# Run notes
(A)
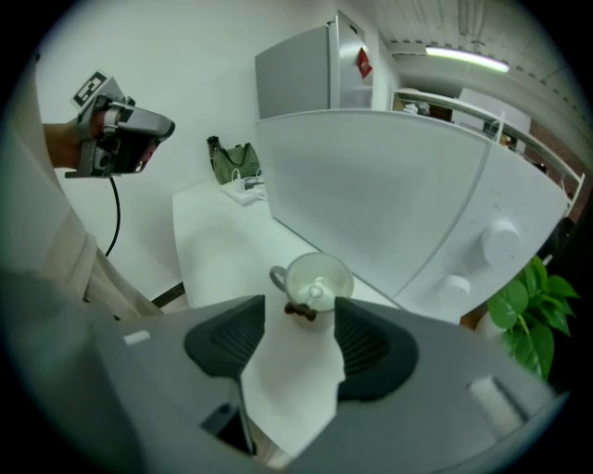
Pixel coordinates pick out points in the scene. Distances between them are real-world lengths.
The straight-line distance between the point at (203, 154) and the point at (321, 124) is 853mm.
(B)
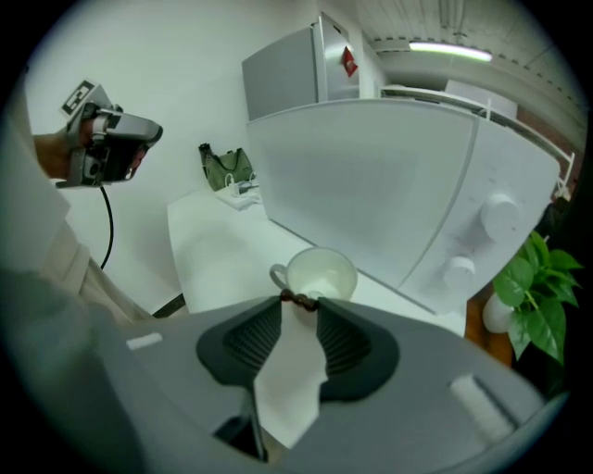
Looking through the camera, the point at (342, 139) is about 141mm away.
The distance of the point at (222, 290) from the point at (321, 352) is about 205mm.
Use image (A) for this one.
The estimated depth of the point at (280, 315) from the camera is 207mm.
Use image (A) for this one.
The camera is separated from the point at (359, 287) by 232mm.
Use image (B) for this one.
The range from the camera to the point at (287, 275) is 160mm.
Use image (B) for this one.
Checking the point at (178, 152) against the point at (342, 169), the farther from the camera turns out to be the point at (178, 152).
